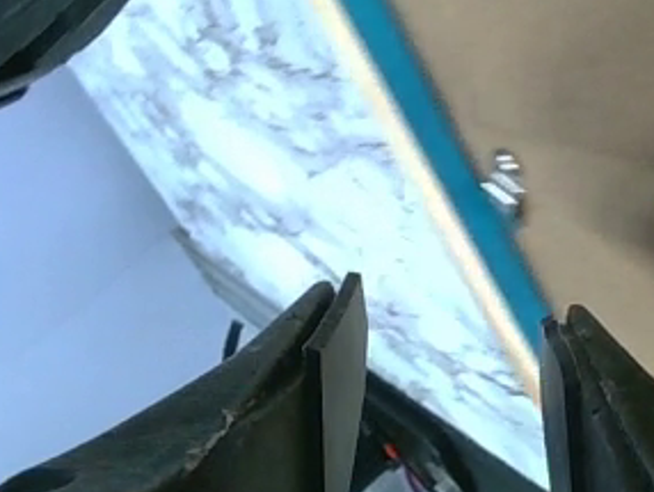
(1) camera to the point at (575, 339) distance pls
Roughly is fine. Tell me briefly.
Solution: I'd estimate 12 centimeters.
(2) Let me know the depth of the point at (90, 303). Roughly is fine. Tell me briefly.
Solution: I'd say 75 centimeters.
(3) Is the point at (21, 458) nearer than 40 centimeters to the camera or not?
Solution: no
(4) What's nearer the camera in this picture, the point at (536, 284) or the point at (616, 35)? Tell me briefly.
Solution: The point at (616, 35) is nearer.
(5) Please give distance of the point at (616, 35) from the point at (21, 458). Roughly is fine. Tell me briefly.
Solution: Straight line: 72 centimeters.
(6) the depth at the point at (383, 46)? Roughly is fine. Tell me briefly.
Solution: Maybe 17 centimeters.
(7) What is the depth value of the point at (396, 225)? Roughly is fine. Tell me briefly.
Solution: Roughly 29 centimeters from the viewpoint.
